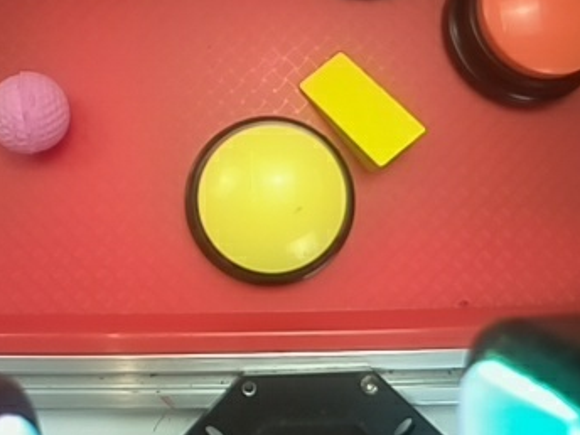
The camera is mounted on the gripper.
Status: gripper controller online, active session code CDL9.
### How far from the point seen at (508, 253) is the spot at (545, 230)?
2.6cm

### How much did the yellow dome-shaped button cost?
I can't tell its price from the photo.

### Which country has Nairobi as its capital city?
Nairobi is the capital of Kenya.

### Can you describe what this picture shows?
A red surface seen from above holds a yellow dome button, a yellow rectangular block, a pink ball and part of an orange button, with gripper parts along the bottom edge.

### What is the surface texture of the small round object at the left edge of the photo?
Its surface is covered in small dimples.

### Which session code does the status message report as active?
The active session code is CDL9.

